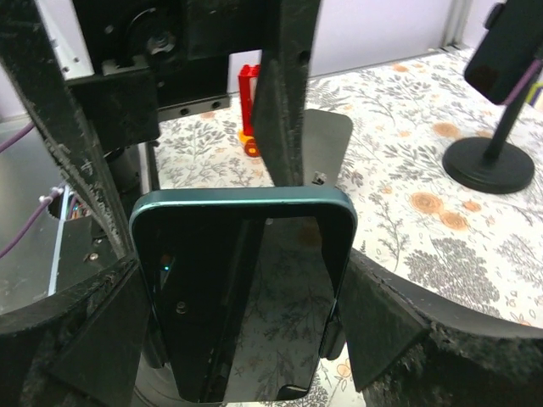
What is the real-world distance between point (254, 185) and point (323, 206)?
42.5 cm

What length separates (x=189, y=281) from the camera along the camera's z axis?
0.119 m

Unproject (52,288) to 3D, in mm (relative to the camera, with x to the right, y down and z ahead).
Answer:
(-258, 100, 410)

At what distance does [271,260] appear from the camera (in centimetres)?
11.8

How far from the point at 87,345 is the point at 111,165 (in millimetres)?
435

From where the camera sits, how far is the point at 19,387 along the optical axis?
58 mm

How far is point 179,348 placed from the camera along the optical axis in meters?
0.134

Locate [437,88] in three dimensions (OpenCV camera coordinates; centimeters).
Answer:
(30.7, -21.4, 70.4)

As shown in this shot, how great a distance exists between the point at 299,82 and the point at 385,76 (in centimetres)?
63.7

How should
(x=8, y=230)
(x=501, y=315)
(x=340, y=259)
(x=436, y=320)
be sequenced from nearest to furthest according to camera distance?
(x=436, y=320)
(x=340, y=259)
(x=501, y=315)
(x=8, y=230)

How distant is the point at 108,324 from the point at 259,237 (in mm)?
49

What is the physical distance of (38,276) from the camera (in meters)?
0.422

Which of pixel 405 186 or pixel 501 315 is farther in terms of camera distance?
pixel 405 186

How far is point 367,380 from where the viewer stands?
109 millimetres

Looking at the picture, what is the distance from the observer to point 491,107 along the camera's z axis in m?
0.651

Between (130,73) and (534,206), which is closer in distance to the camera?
(130,73)

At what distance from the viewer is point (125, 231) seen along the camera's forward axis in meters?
0.161
